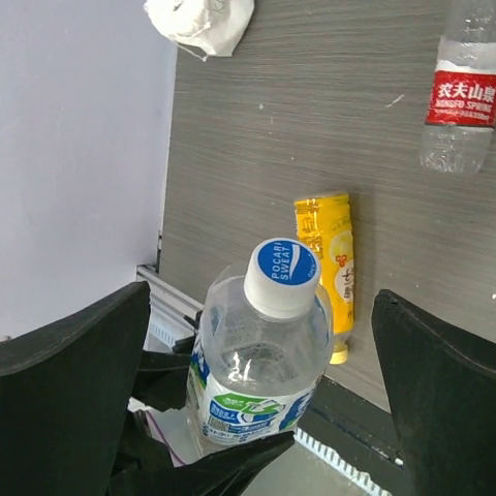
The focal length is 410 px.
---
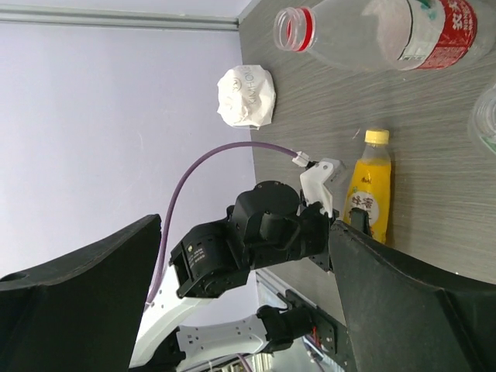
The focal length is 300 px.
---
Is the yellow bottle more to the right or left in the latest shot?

right

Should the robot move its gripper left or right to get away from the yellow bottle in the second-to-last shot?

left

